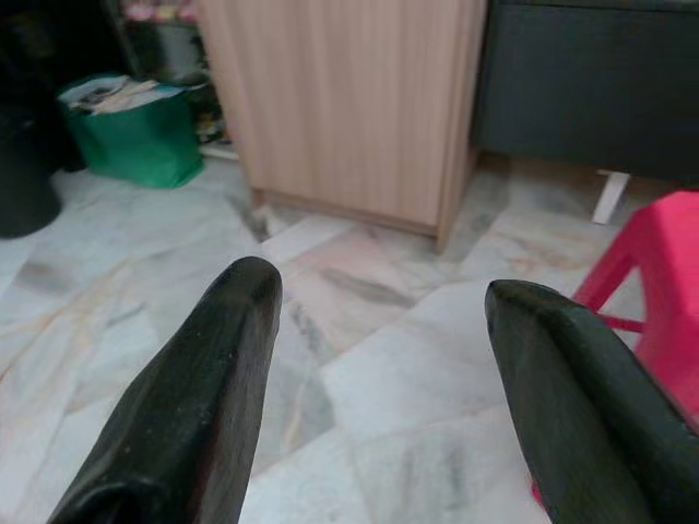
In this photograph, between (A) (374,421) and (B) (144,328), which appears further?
(B) (144,328)

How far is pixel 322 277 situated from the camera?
109.1 cm

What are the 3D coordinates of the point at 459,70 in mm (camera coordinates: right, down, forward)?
(191, -343, 801)

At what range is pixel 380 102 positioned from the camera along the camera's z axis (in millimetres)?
902

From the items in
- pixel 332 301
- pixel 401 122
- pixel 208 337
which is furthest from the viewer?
pixel 332 301

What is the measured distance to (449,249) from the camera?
1141 millimetres

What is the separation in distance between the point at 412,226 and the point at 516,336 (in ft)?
3.427

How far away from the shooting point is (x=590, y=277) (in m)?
0.734

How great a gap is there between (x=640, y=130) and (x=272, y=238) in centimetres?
88.2

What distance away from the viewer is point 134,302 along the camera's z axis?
1.061 meters

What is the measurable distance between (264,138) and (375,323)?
20.44 inches

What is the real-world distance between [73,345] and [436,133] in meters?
0.908

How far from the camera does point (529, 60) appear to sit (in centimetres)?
88.9

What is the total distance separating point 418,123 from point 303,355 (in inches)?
20.99

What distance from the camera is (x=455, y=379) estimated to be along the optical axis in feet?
2.891

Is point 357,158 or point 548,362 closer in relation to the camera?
point 548,362

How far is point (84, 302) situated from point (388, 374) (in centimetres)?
75.0

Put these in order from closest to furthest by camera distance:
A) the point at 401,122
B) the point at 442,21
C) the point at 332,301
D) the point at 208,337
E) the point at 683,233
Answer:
the point at 208,337
the point at 683,233
the point at 442,21
the point at 401,122
the point at 332,301

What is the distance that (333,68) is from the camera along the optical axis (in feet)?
2.918

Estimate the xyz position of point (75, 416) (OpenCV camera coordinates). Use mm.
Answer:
(-541, 305, 861)

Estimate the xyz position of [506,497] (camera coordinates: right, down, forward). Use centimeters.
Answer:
(25.2, 39.0, 72.8)

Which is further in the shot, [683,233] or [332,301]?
[332,301]

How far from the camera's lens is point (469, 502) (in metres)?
0.725
